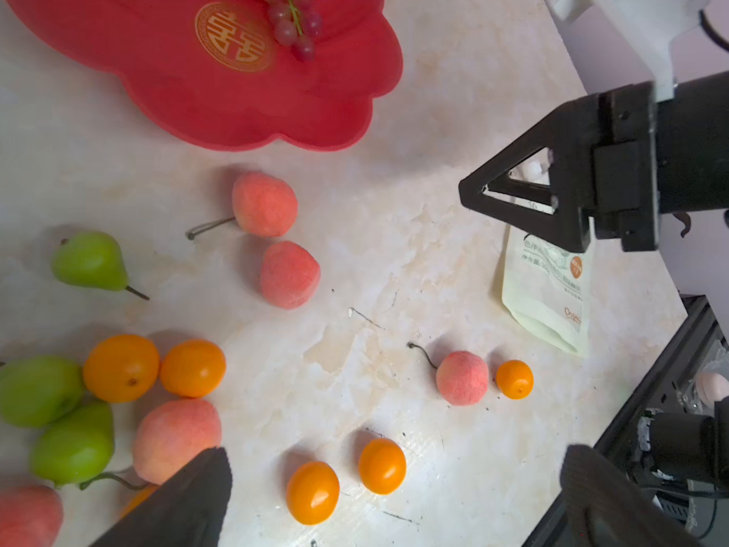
Suppose the image is rotated 180 degrees. Which of the pink peach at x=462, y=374 or the gold emblem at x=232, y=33 would end up nearer the bottom edge?
Answer:
The gold emblem
Splitting the photo into two halves along a vertical line through the gripper, is the gold emblem missing from the left or right part?
Answer:
Right
If a visual-servo error is the gold emblem's pixel position minus the pink peach's, does the x part of that error point right or left?
Answer:
Left
Trimming the image from the bottom edge upward, which of the pink peach or the gold emblem stays visible longer?
Answer:
The gold emblem
